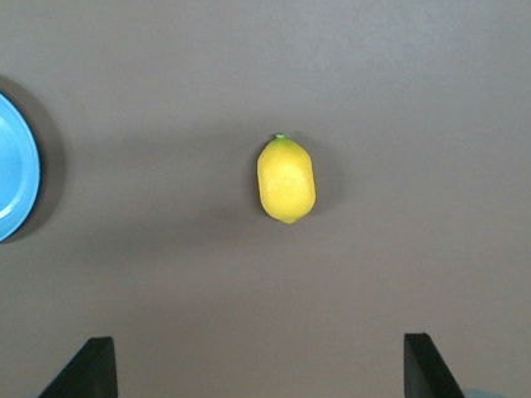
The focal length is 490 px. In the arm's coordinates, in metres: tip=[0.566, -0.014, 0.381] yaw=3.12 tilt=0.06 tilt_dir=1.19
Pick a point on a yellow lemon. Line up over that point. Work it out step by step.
Yellow lemon: at (287, 180)
Spot straight below the gripper: (286, 167)
Error right in the picture ≈ 0.000 m
Error up in the picture ≈ -0.012 m
Picture right, in the arm's axes = (cos(yaw), sin(yaw)) = (cos(3.12), sin(3.12)) = (-1.000, 0.022)
Picture up, in the arm's axes = (-sin(yaw), cos(yaw)) = (-0.022, -1.000)
Move = error right × picture right + error up × picture up = 0.000 × (-1.000, 0.022) + (-0.012) × (-0.022, -1.000) = (0.000, 0.012) m
Goal = tip + move = (0.566, -0.014) + (0.000, 0.012) = (0.566, -0.002) m
Distance to move = √(0.000² + 0.012²) = 0.012 m
Lined up before the move (within 0.02 m)? 0.012 < 0.02, so yes
